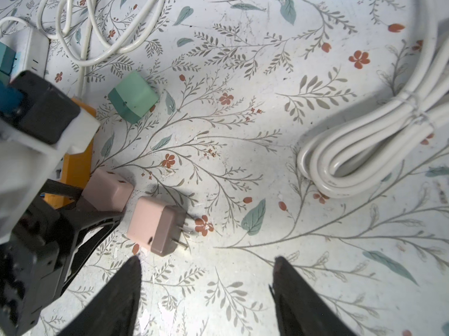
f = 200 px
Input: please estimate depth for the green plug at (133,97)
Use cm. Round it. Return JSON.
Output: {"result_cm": 23}
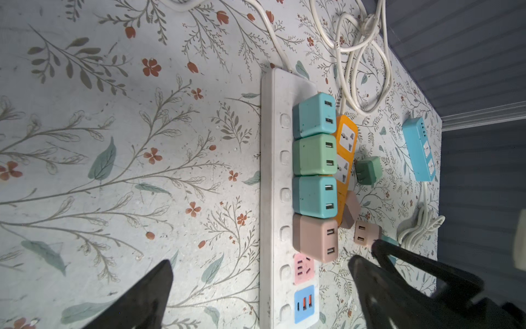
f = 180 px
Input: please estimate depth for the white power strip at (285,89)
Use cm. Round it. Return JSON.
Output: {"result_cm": 23}
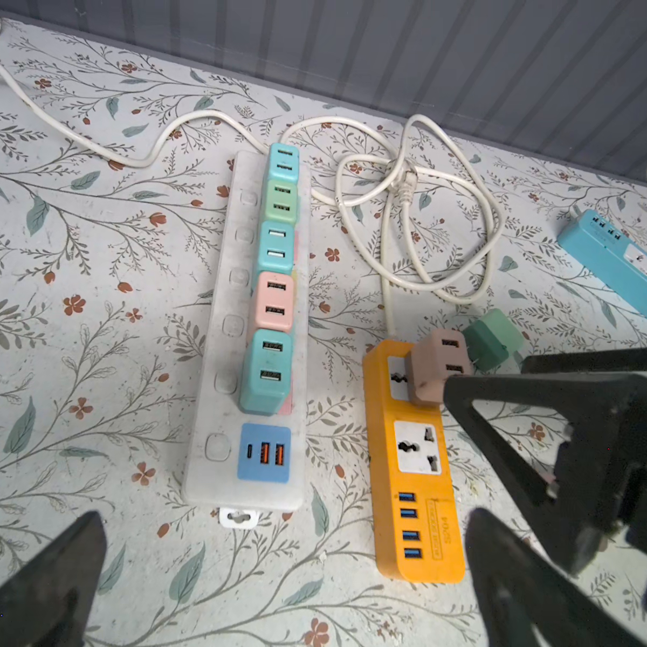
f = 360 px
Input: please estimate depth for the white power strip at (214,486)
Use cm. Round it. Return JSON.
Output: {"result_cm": 22}
